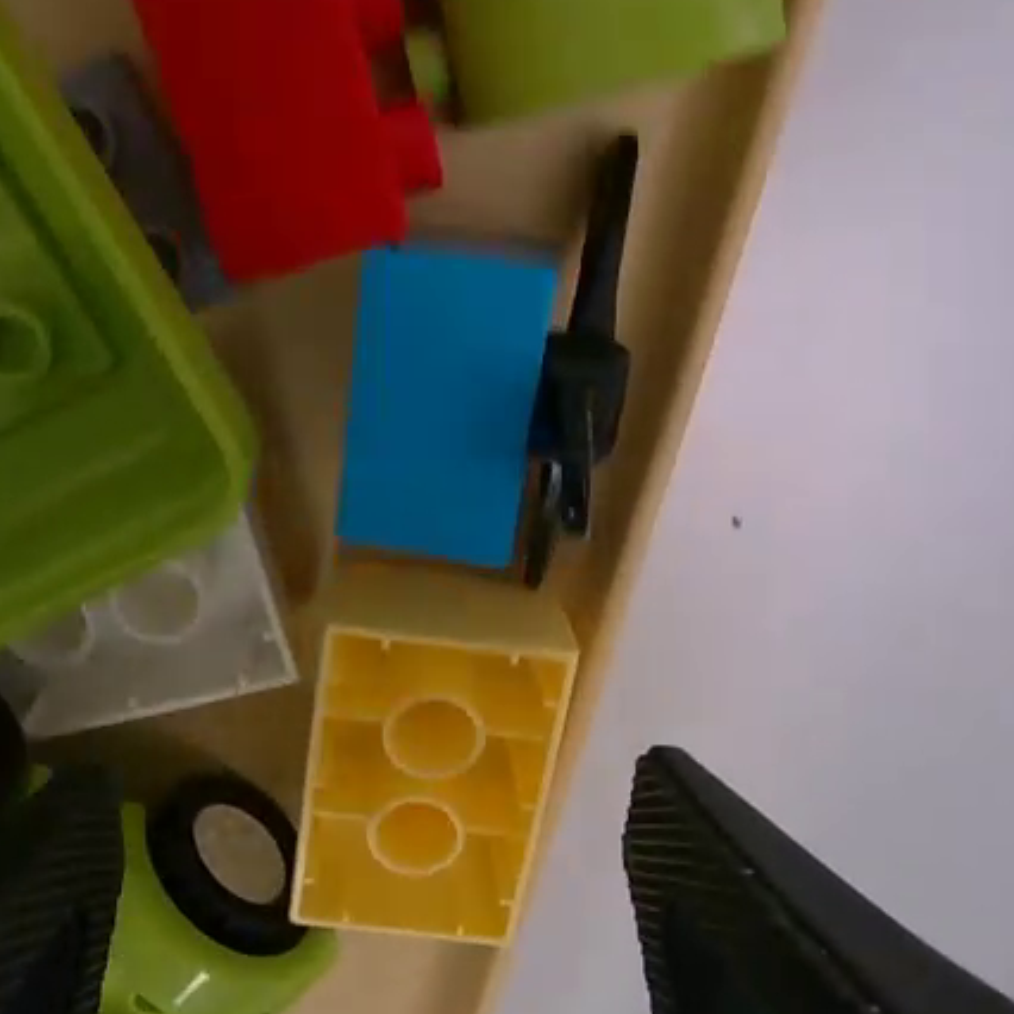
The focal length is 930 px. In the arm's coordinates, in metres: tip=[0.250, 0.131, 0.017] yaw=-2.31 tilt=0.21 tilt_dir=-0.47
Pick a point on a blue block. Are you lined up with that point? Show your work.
Blue block: at (451, 401)
Spot straight below the gripper: (387, 687)
Gap right in the picture ≈ 0.007 m
Gap up in the picture ≈ 0.040 m
Picture right, in the arm's axes = (cos(yaw), sin(yaw)) = (cos(-2.31), sin(-2.31)) = (-0.674, -0.739)
Picture up, in the arm's axes = (-sin(yaw), cos(yaw)) = (0.739, -0.674)
Move = gap right * picture right + gap up * picture up = 0.007 * (-0.674, -0.739) + 0.040 * (0.739, -0.674) = (0.025, -0.032) m
Goal = tip + move = (0.250, 0.131) + (0.025, -0.032) = (0.275, 0.099) m
Distance to move = sqrt(0.025^2 + (-0.032)^2) = 0.041 m
Lined up (within 0.02 m)? 0.041 >= 0.02, so no
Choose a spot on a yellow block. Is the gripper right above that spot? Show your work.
Yellow block: at (436, 791)
Spot straight below the gripper: (387, 687)
Gap right in the picture ≈ 0.006 m
Gap up in the picture ≈ -0.015 m
Picture right, in the arm's axes = (cos(yaw), sin(yaw)) = (cos(-2.31), sin(-2.31)) = (-0.674, -0.739)
Picture up, in the arm's axes = (-sin(yaw), cos(yaw)) = (0.739, -0.674)
Move = gap right * picture right + gap up * picture up = 0.006 * (-0.674, -0.739) + (-0.015) * (0.739, -0.674) = (-0.015, 0.006) m
Goal = tip + move = (0.250, 0.131) + (-0.015, 0.006) = (0.235, 0.137) m
Distance to move = sqrt((-0.015)^2 + 0.006^2) = 0.016 m
Lined up (within 0.02 m)? 0.016 < 0.02, so yes
